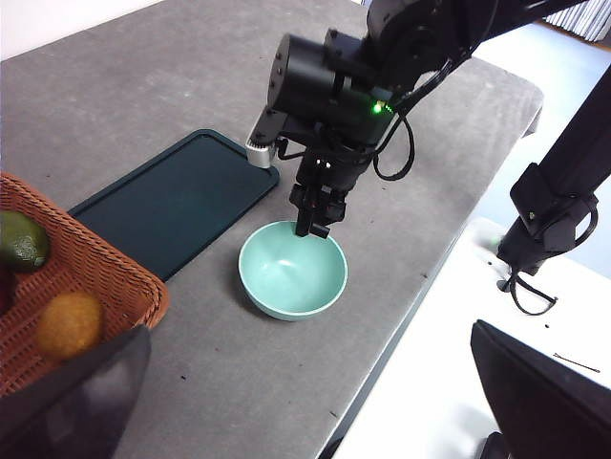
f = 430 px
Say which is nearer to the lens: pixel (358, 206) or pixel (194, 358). Pixel (194, 358).
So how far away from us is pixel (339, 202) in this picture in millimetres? 476 millimetres.
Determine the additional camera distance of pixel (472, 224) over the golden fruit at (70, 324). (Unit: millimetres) 236 millimetres.
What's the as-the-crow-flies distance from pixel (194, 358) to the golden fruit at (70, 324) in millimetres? 124 millimetres.
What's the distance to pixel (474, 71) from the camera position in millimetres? 940 millimetres.
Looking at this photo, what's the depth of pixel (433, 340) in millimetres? 520 millimetres.
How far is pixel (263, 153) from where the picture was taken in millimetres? 414 millimetres.
